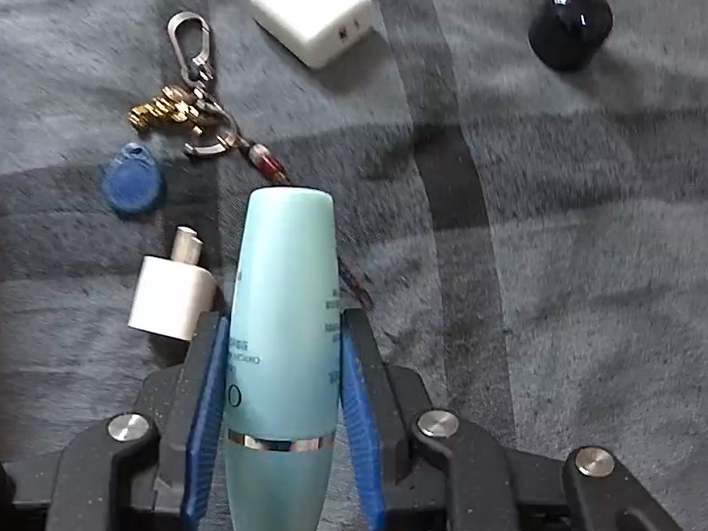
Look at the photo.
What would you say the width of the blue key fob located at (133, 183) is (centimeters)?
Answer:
Roughly 2.9 centimeters.
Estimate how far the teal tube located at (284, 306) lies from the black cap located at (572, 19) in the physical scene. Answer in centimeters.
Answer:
~20.3 centimeters
